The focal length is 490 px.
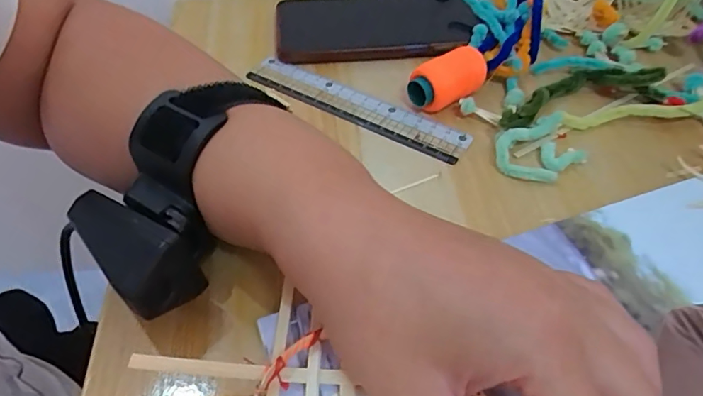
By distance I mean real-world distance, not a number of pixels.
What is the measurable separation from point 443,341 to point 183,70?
0.596 ft

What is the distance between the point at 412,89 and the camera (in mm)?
307

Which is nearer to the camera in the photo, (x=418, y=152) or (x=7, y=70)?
(x=7, y=70)

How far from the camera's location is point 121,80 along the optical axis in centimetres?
23.9

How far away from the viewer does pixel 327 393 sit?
194 mm

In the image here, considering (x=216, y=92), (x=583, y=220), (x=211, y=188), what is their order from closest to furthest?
(x=211, y=188) → (x=216, y=92) → (x=583, y=220)

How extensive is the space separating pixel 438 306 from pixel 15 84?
0.23 m

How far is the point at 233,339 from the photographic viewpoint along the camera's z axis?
21.6cm

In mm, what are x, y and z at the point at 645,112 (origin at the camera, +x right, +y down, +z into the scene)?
(186, -54, 310)

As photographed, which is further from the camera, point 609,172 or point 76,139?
point 609,172

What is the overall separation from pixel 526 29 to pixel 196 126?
0.26 meters

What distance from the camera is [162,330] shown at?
0.713ft

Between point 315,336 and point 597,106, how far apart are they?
246 millimetres

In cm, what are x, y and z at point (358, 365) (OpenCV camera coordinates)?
(0.2, 5.5, 16.0)

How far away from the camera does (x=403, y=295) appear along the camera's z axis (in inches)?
5.91

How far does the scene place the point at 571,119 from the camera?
306 millimetres

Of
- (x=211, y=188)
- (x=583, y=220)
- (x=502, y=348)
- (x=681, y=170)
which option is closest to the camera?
(x=502, y=348)

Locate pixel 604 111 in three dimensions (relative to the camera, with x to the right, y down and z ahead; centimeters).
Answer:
(16.3, -5.6, 31.6)

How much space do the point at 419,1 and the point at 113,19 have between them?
24.6 cm

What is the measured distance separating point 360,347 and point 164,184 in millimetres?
114

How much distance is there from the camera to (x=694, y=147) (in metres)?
0.29

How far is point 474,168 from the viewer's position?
11.33 inches

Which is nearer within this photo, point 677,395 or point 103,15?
point 677,395
